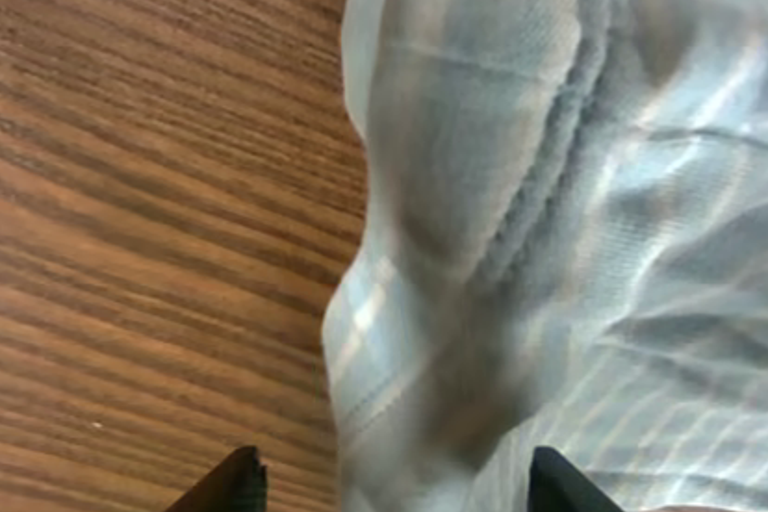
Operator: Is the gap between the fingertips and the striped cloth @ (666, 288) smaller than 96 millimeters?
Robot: yes
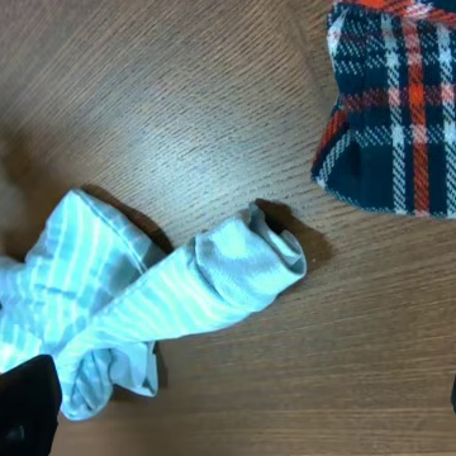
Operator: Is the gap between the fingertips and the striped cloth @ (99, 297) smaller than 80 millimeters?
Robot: no
